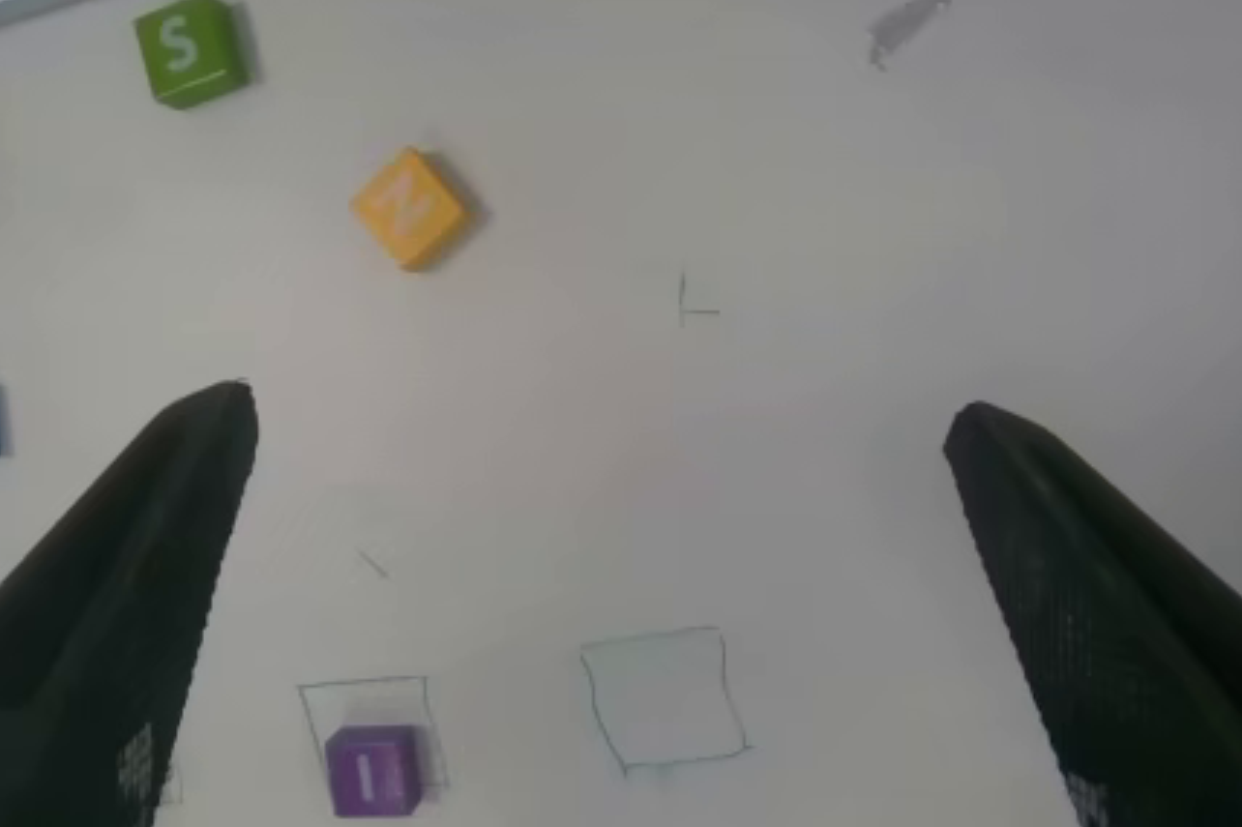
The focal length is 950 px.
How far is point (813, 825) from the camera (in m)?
0.325
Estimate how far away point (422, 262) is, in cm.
32.1
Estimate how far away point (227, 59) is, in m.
0.323
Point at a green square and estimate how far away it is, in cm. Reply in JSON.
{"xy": [190, 33], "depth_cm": 32.1}
